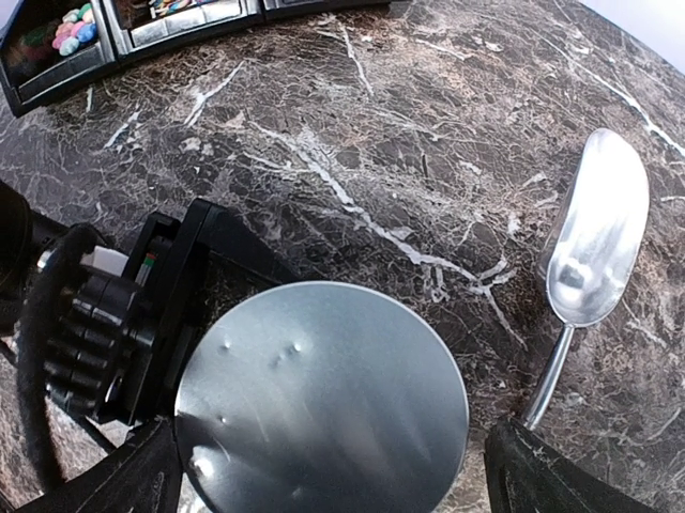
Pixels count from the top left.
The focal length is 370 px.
<question>State whether the fingertips appear to the right or left of the metal scoop at pixel <589, 255> in the image.</question>
<answer>left</answer>
<question>To move the black three-compartment plastic tray at pixel <34, 82> onto the spot where the metal scoop at pixel <589, 255> is, which way and how far in camera left/right, up/down and forward/back? Round it.</question>
<answer>40 centimeters right, 15 centimeters down, 4 centimeters back</answer>
